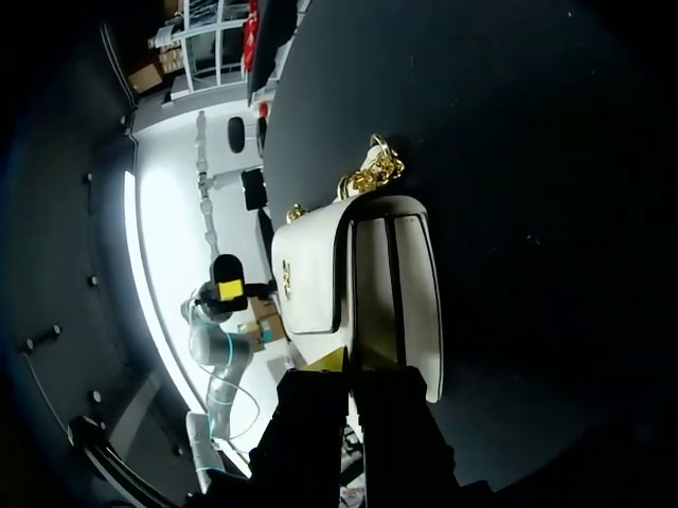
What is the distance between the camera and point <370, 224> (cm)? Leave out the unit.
11.5
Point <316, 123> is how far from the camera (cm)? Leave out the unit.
19.7
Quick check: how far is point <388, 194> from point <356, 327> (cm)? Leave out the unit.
6.8
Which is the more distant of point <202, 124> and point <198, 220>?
point <198, 220>
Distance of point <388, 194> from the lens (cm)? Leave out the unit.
10.6
